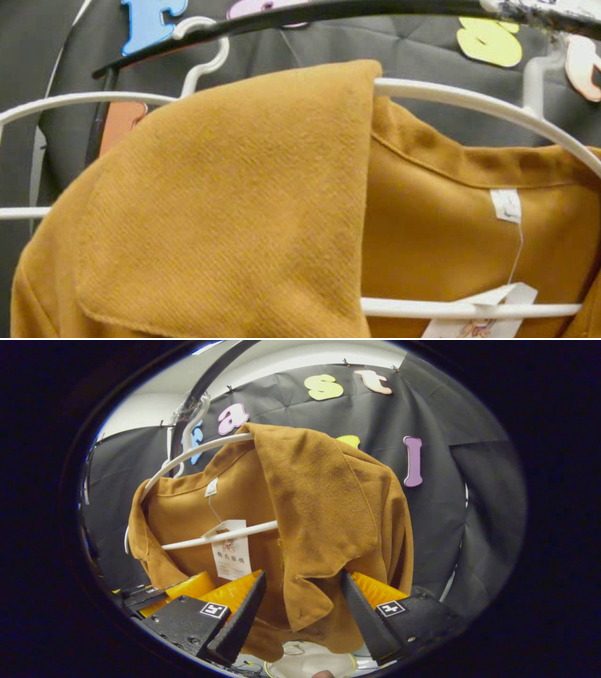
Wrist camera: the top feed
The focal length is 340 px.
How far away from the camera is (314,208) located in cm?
7.0

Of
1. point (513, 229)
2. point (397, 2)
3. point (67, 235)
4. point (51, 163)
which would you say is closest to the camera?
point (67, 235)

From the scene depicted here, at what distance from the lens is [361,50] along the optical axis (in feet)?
2.331

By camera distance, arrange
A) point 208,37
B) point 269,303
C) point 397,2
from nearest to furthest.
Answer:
point 269,303 < point 397,2 < point 208,37

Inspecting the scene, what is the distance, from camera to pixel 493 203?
11.7 cm

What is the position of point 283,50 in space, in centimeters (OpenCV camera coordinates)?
(-3.8, -31.2, 73.0)

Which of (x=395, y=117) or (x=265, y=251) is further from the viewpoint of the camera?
(x=395, y=117)

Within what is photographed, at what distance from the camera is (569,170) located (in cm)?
12.2

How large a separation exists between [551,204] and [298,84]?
122 millimetres

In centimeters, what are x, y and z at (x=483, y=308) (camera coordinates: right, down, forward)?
(7.1, 5.6, 10.4)

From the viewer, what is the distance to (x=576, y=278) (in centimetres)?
11.6

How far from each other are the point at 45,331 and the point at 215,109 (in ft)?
0.347

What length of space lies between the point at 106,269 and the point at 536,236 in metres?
0.155

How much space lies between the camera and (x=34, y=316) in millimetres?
81

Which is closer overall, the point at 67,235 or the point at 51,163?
the point at 67,235

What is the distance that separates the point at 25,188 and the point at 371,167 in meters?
0.892

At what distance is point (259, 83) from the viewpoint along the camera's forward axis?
89mm

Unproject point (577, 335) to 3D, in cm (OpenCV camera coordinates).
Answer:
(14.2, 8.2, 10.5)

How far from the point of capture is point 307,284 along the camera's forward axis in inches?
2.45

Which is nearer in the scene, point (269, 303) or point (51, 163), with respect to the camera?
point (269, 303)

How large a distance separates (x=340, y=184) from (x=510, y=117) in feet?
0.274

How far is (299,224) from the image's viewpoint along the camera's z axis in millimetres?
68
